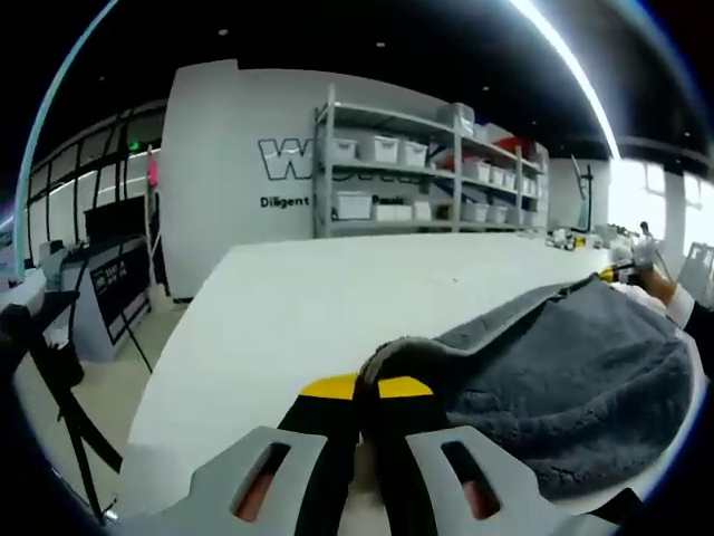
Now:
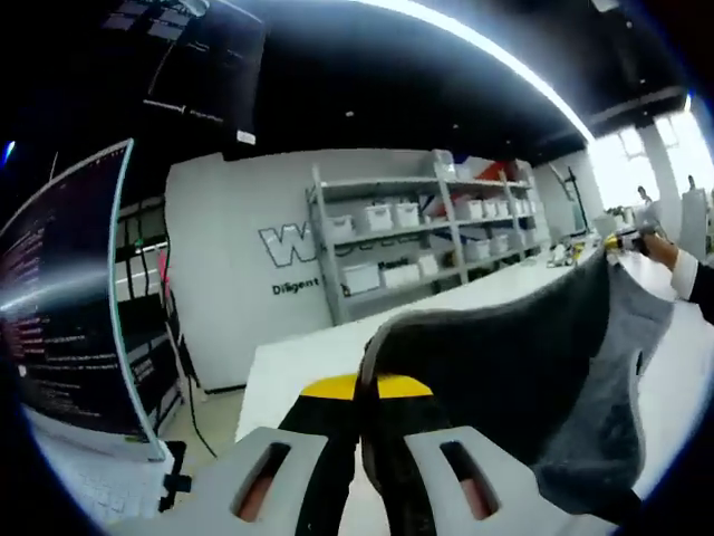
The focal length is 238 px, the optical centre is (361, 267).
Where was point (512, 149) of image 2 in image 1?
[535, 132]
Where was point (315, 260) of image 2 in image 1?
[309, 179]
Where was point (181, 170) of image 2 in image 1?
[188, 72]
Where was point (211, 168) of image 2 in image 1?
[222, 72]
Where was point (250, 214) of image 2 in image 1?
[253, 123]
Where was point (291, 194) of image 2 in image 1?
[300, 110]
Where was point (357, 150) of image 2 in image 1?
[379, 82]
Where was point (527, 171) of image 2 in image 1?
[543, 156]
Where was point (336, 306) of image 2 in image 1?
[321, 228]
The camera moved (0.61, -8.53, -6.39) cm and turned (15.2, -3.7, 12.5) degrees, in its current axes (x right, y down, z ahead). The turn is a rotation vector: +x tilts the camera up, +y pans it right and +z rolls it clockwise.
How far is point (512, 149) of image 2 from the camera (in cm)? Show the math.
Match in image 1: (535, 132)
Lens distortion: too large to triangulate
Depth ≈ 367.5 cm
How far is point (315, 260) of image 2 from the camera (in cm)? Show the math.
Match in image 1: (309, 179)
Lens distortion: small
Without the rotation = (309, 179) rotated by (-15.2, 3.7, -12.5) degrees = (317, 257)
Shift in y = 257 - 260 = -3 px, too small to triangulate
Depth ≈ 264.9 cm
